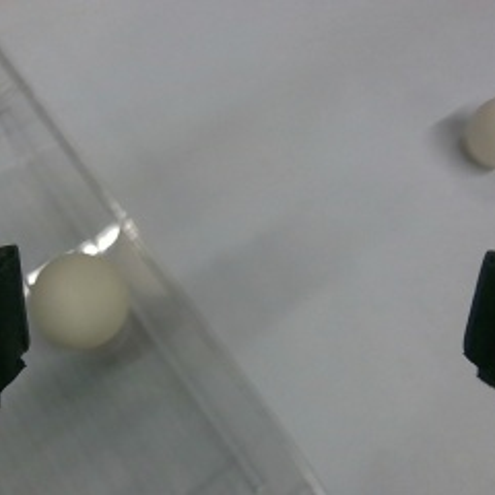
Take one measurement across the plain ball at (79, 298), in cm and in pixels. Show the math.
True span ≈ 3.7 cm
Endpoints: (79, 254), (79, 349)
Span in the image = 349 − 254 = 95 px
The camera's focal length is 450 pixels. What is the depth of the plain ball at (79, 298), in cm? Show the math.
Depth = focal length × true span ÷ span in the image = 450 × 3.7 ÷ 95 = 17.5 cm
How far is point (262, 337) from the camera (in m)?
0.213
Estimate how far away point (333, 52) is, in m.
0.278
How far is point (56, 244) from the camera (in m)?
0.215
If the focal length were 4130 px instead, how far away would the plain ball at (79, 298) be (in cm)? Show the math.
Depth = focal length × true span ÷ span in the image = 4130 × 3.7 ÷ 95 = 160.9 cm
